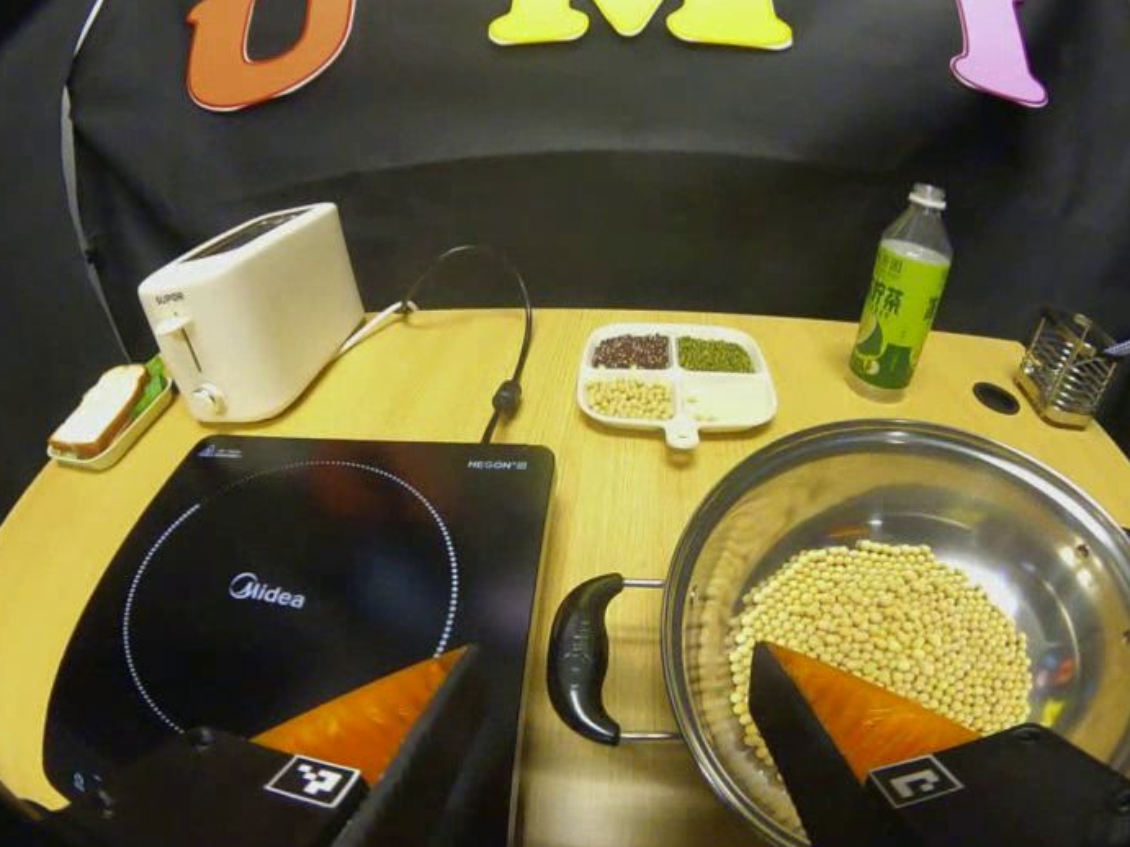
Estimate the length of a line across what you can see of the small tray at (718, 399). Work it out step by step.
Actual size ≈ 15.5 cm
Opposite edges: (576, 383), (774, 389)
Size in pixels = sqrt((774 - 576)^2 + (389 - 383)^2) = 198 px
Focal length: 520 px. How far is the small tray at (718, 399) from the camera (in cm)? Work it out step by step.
Depth = focal length * actual size / size in pixels = 520 * 15.5 / 198 = 40.7 cm
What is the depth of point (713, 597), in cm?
21.4
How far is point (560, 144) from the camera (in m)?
0.480
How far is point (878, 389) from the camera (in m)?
0.397
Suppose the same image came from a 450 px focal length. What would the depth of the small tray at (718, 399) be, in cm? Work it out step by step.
Depth = focal length * actual size / size in pixels = 450 * 15.5 / 198 = 35.2 cm
